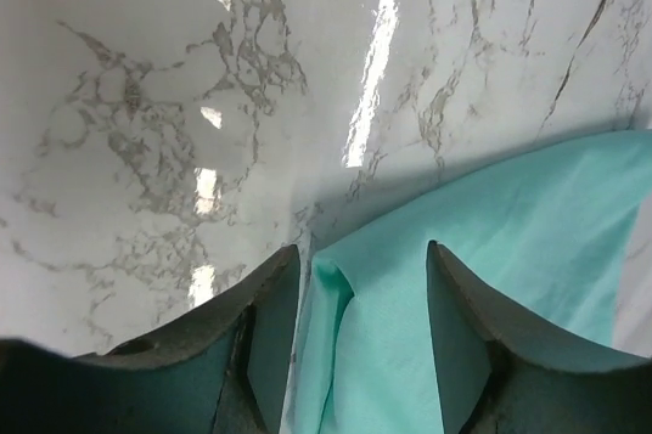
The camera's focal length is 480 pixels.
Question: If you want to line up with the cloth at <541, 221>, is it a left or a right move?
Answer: right

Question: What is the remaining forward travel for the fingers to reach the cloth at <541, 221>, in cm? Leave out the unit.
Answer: 6

